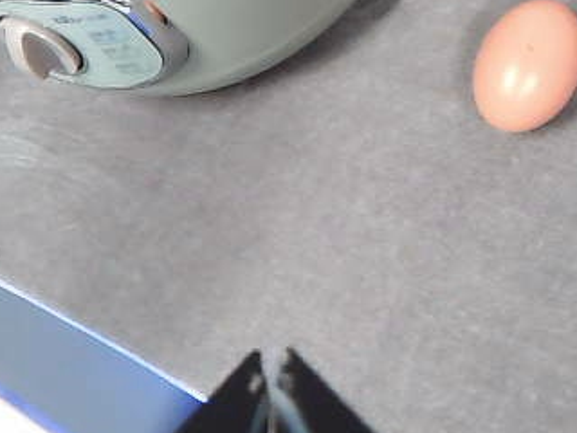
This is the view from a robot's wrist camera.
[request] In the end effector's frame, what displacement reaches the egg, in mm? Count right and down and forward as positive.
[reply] (+107, -10, +222)
